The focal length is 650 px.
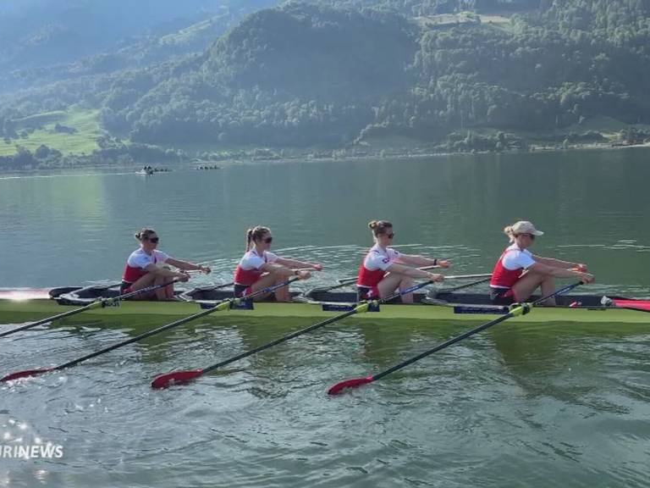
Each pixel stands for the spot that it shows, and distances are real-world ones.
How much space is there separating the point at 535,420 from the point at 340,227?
87.4 ft

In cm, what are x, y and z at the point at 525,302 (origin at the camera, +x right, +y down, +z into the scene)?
(427, 124, 1373)

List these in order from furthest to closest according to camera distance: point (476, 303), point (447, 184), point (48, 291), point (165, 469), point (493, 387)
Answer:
point (447, 184) > point (48, 291) > point (476, 303) > point (493, 387) > point (165, 469)

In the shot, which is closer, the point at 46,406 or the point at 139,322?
the point at 46,406

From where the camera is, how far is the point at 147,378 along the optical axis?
12392mm

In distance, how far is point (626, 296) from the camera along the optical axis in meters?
17.3

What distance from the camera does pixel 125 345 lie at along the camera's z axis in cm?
1381

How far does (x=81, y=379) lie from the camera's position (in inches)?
489

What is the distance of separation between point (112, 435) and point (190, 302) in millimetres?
6012

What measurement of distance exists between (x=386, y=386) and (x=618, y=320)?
17.7 feet

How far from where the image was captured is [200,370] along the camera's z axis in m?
11.7

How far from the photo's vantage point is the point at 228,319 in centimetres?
1591

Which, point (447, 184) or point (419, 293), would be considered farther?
point (447, 184)

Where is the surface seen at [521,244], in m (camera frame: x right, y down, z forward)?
(4.03, 0.01, 13.18)

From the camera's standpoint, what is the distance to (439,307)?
14157mm

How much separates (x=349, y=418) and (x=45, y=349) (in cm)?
798

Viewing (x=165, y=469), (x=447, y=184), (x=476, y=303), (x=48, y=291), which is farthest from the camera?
(x=447, y=184)

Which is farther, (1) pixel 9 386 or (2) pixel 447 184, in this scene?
(2) pixel 447 184

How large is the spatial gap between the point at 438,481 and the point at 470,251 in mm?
18621

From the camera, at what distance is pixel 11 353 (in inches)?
565

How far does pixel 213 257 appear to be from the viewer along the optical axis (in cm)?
2793

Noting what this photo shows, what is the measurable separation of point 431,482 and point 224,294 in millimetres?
9354

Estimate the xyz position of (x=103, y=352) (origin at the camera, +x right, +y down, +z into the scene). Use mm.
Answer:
(-4212, 2058, 12601)
